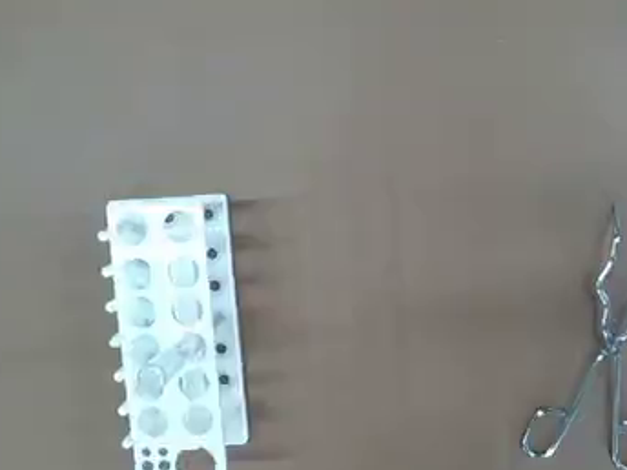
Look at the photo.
- depth from camera for the spot at (10, 150)
In mm, please. No need to be exact. Leave out the unit.
= 615
- depth from camera for the test-tube rack near (177, 341)
In mm, please. No need to be exact. Leave out the unit.
= 524
- depth from camera for the spot at (626, 308)
In mm, please. No need to be exact. Leave out the unit.
= 589
- depth from camera for the spot at (308, 10)
In mm, please. No need to be exact. Leave out the unit.
= 583
- depth from camera for the spot at (467, 387)
In mm, please. No need to be exact. Leave out the unit.
= 608
- depth from camera for the spot at (389, 81)
In mm, please. No need to be exact. Leave out the unit.
= 584
